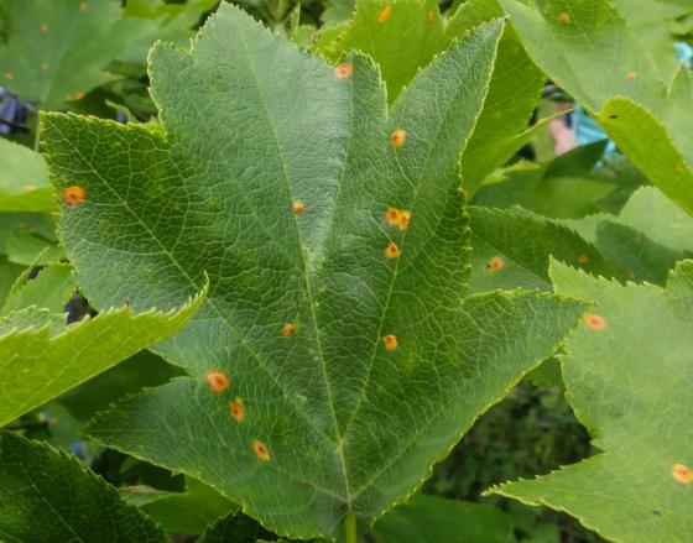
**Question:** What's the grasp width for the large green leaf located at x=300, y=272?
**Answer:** Around 93 mm.

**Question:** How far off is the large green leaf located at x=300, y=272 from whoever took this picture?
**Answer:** Around 267 mm.

